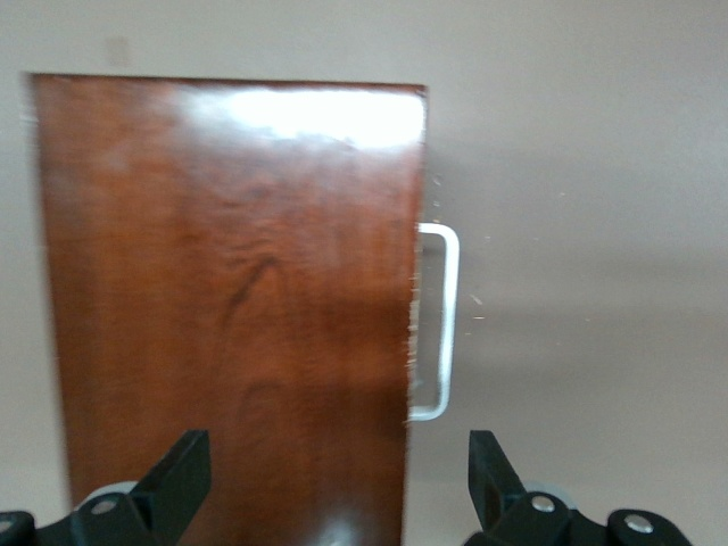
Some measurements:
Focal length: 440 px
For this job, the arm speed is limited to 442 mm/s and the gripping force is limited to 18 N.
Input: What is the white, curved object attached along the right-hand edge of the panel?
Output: It is a handle.
Input: The spot at pixel (474, 315) or the spot at pixel (229, 296): which one is nearer the camera?
Output: spot at pixel (229, 296)
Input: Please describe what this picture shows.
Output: The picture shows a glossy reddish-brown panel with a white handle on its right side, set against a pale grey surface, with two black gripper fingers visible at the bottom.
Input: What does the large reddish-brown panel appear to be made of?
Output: It appears to be made of wood with a glossy finish.
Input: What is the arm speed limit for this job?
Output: 442 mm/s
